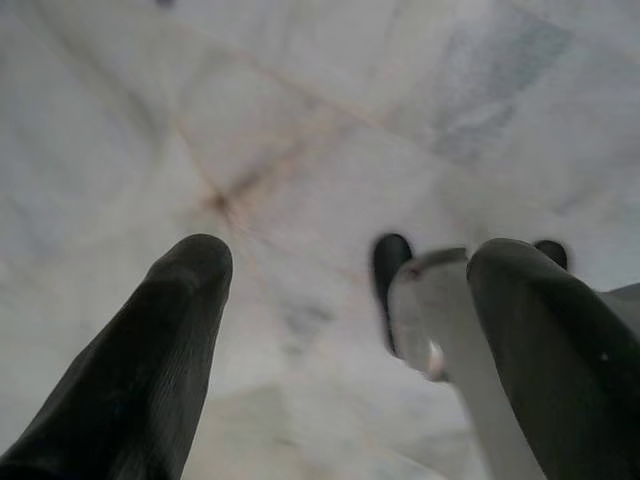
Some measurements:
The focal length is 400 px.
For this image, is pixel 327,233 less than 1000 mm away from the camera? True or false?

true

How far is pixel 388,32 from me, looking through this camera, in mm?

~612 mm

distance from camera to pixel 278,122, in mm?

~628 mm

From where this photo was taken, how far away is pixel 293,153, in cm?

~63.0 cm

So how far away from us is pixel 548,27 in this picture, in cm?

~59.4 cm

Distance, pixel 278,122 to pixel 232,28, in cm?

~16.5 cm

